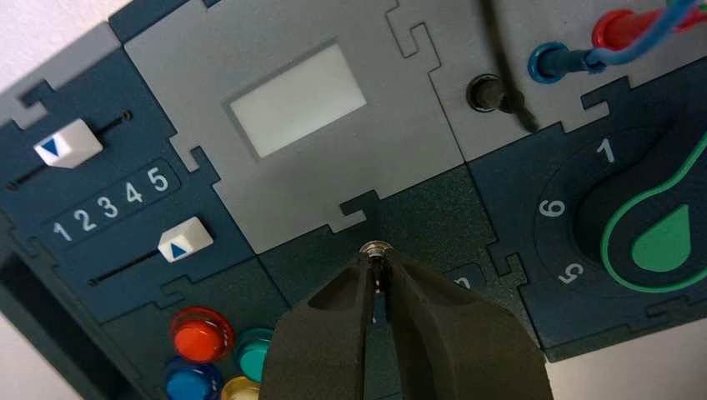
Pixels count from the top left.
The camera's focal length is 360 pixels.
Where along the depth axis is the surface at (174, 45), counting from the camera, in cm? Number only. 14
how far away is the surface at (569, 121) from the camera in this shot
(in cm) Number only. 13
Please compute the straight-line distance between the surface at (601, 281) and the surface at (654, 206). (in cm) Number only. 5
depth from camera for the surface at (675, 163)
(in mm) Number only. 117
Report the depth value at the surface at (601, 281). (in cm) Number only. 15
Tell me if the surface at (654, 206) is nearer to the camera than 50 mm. no
